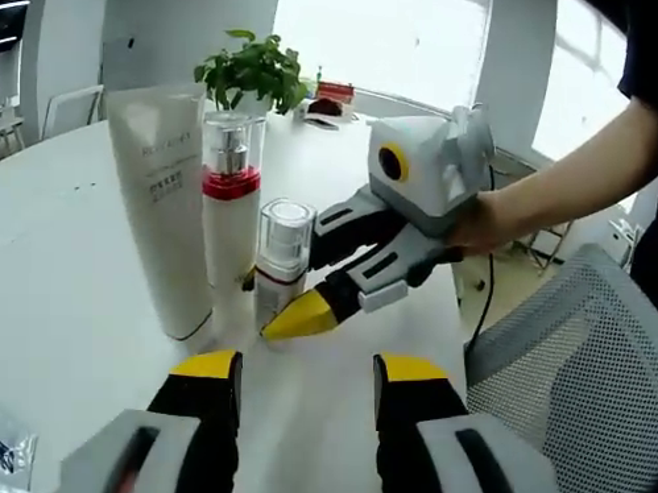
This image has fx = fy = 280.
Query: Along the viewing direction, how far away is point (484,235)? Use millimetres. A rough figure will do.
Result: About 194 mm from the camera.
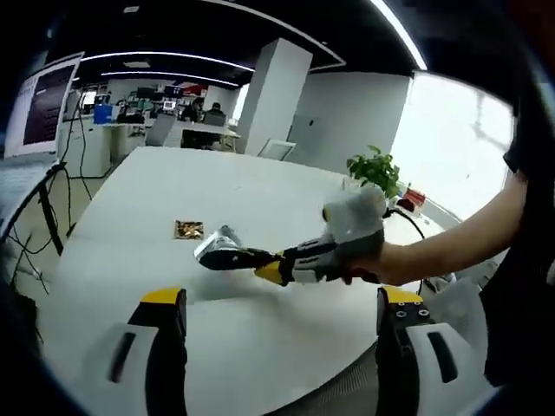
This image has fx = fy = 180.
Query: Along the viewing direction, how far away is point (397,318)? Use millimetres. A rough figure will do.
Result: About 65 mm from the camera.
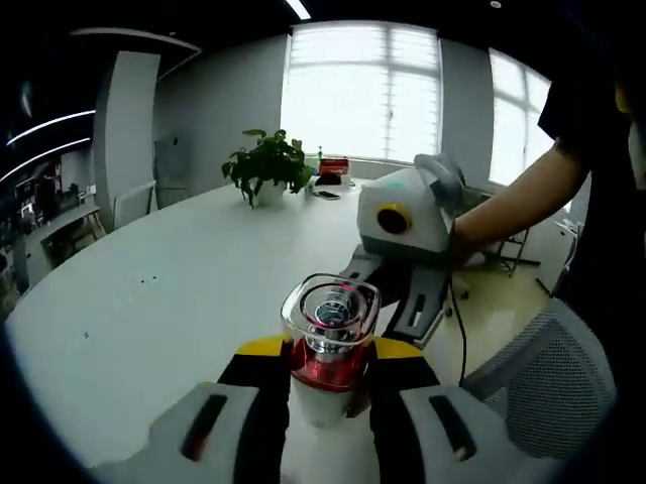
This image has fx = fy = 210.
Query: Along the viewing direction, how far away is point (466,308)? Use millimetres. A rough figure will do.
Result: About 1406 mm from the camera.
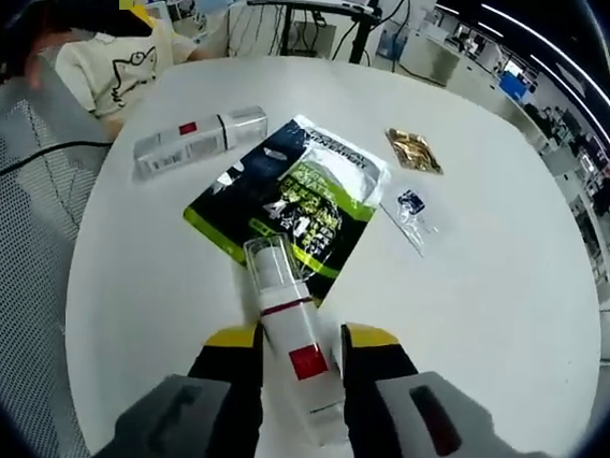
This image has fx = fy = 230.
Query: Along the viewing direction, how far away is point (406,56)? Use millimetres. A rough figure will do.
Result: About 2311 mm from the camera.
